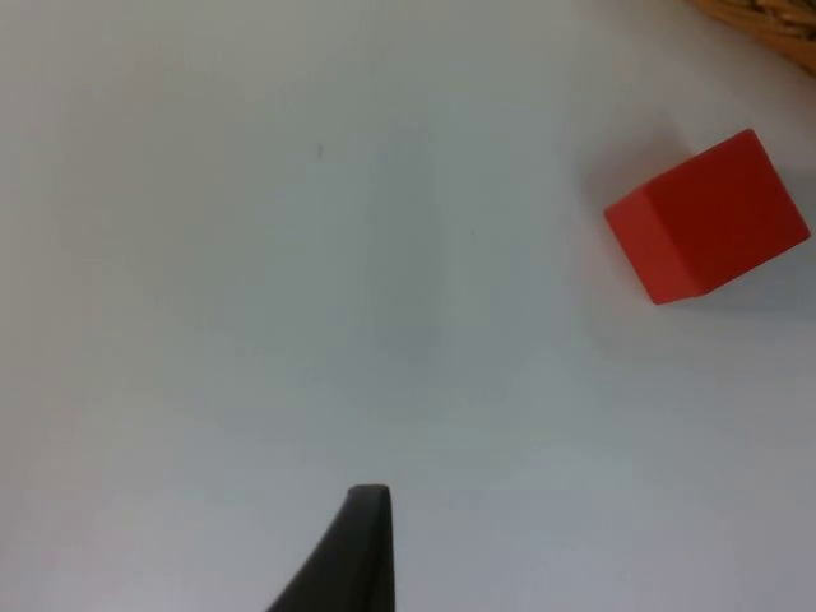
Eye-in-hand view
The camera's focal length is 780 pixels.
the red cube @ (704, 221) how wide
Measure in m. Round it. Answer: 0.07 metres
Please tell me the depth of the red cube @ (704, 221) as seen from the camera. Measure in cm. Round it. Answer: 30 centimetres
